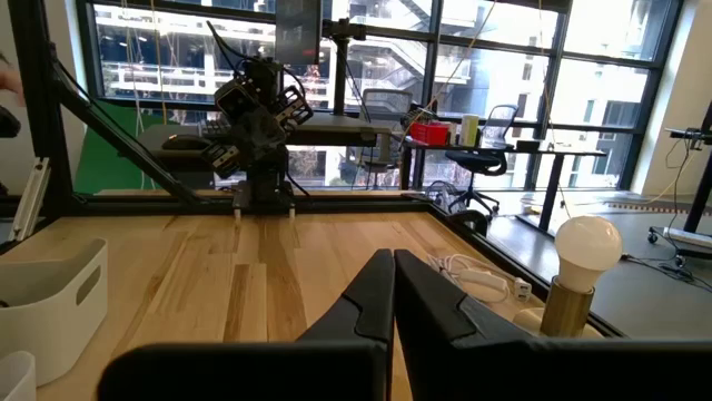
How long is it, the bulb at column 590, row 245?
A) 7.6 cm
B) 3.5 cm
A
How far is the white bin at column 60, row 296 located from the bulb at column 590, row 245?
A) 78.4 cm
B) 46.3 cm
B
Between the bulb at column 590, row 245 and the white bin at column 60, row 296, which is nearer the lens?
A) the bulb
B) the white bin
B
